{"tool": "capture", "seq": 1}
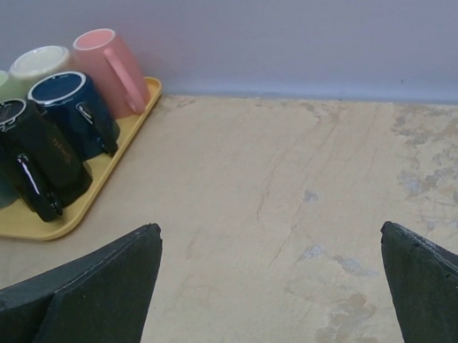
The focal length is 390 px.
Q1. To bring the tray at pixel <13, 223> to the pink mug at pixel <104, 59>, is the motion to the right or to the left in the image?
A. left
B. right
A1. B

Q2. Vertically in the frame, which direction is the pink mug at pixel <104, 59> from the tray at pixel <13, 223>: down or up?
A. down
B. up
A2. B

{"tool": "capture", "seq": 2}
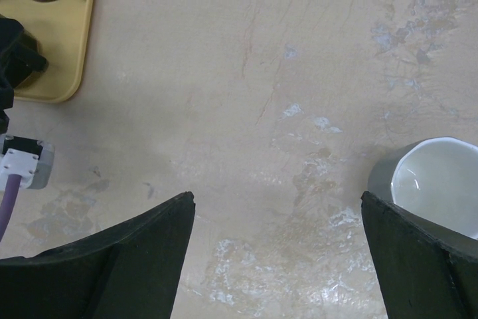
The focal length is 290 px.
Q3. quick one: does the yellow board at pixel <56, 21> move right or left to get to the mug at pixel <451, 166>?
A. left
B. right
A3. B

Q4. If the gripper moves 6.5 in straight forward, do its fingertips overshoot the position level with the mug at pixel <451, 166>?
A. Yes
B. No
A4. A

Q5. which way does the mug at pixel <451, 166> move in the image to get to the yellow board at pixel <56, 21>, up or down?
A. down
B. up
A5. B

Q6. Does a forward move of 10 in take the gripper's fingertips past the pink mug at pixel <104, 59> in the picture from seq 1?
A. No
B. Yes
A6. A

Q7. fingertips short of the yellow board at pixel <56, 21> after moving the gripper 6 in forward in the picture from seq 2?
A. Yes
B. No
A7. A

